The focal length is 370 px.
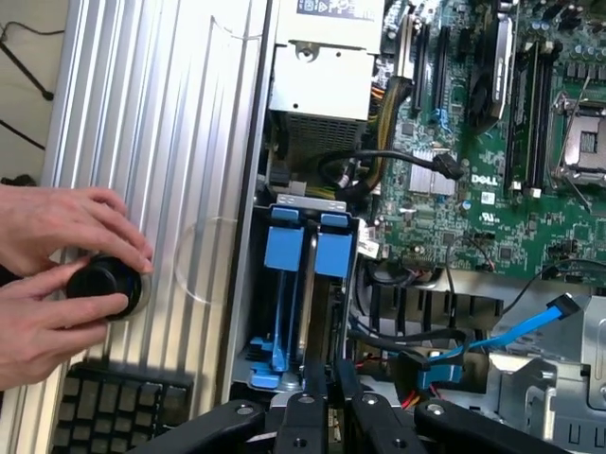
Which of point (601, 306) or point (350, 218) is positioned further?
point (601, 306)

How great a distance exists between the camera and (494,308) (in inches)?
11.54

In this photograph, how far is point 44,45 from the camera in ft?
4.394

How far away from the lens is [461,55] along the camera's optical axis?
0.382m

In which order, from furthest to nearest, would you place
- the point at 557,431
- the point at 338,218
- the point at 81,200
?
1. the point at 81,200
2. the point at 557,431
3. the point at 338,218

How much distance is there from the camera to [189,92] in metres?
0.411

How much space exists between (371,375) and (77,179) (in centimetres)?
36.7

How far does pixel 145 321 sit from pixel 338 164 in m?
0.260

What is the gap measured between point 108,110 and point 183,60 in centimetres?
10.1

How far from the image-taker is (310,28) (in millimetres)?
234

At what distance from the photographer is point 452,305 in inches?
11.61

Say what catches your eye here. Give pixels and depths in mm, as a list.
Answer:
- round black knob (106, 284): 344 mm
- ribbed side panel (170, 189): 405 mm
- disk (332, 257): 236 mm

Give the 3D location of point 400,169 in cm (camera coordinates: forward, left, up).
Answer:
(37.7, -9.9, 6.2)

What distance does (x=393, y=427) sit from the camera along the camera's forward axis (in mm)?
91

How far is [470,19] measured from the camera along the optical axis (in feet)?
1.263

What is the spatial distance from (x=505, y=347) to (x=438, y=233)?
0.395 ft

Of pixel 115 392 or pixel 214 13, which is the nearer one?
pixel 115 392

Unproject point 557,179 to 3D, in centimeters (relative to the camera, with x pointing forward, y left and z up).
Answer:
(37.3, -25.8, 5.3)
